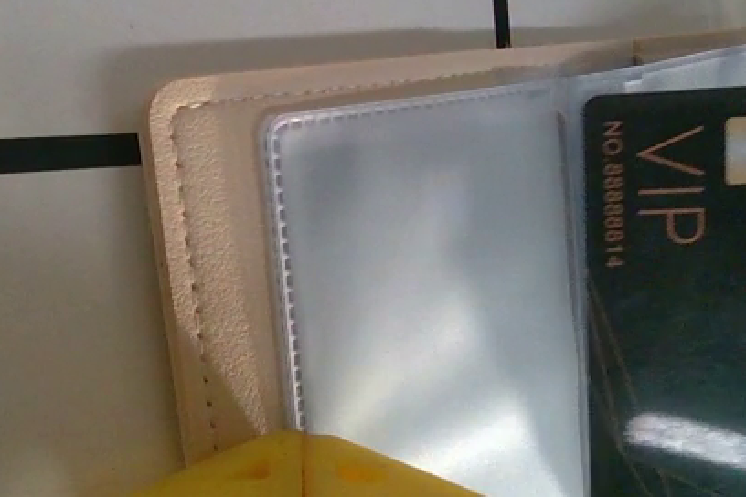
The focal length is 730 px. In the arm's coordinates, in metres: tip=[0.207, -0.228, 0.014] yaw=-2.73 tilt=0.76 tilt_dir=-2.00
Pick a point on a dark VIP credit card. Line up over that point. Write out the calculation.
Dark VIP credit card: at (726, 317)
Going straight down, the gripper lands at: (263, 457)
Offset right in the image ≈ 0.075 m
Offset up in the image ≈ 0.016 m
Image right, in the arm's axes = (cos(yaw), sin(yaw)) = (cos(-2.73), sin(-2.73)) = (-0.916, -0.400)
Image up, in the arm's axes = (-sin(yaw), cos(yaw)) = (0.400, -0.916)
Move = offset right × image right + offset up × image up = 0.075 × (-0.916, -0.400) + 0.016 × (0.400, -0.916) = (-0.062, -0.045) m
New position = tip + move = (0.207, -0.228) + (-0.062, -0.045) = (0.145, -0.273) m
Distance to move = √((-0.062)² + (-0.045)²) = 0.077 m
Lined up to begin with (within 0.02 m)? 0.077 ≥ 0.02, so no
